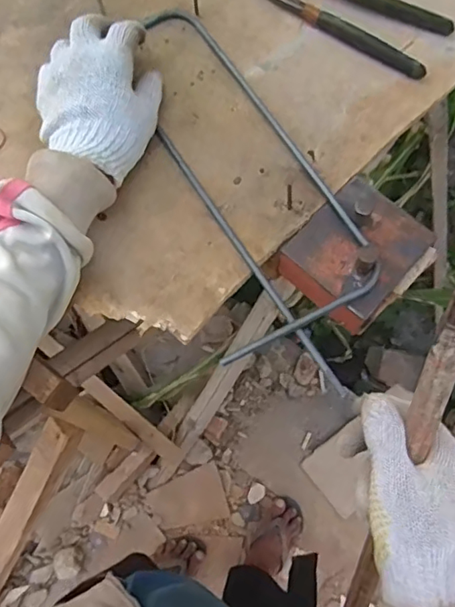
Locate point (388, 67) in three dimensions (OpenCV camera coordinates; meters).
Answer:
(0.151, -0.221, 0.495)

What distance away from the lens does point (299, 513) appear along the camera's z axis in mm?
1294

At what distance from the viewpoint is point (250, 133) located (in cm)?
48.8

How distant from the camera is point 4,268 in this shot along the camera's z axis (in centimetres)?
37.2

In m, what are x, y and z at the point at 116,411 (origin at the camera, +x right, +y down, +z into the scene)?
(-0.266, 0.261, 1.309)

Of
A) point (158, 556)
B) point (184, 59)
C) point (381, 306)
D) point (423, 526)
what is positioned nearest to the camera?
point (423, 526)

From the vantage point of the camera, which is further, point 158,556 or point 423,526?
point 158,556

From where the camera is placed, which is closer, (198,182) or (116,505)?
(198,182)

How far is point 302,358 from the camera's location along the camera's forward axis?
4.590 feet

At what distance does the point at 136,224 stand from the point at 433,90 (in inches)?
11.64

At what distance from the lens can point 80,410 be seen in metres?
1.323

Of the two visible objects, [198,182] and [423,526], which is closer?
[423,526]

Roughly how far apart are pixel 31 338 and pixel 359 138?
1.068 ft

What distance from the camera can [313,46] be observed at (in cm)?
51.2

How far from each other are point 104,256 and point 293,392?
1.008 meters

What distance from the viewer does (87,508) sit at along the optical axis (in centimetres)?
133.4

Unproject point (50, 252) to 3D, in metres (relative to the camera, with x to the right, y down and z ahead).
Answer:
(-0.128, -0.037, 0.391)

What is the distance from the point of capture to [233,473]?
1360 millimetres

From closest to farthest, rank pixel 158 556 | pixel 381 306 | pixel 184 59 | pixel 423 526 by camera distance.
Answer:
1. pixel 423 526
2. pixel 381 306
3. pixel 184 59
4. pixel 158 556

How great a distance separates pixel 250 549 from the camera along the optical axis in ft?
4.217

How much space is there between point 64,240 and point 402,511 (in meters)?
0.298

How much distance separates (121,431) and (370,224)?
1.026 meters

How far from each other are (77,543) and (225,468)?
39.5 cm
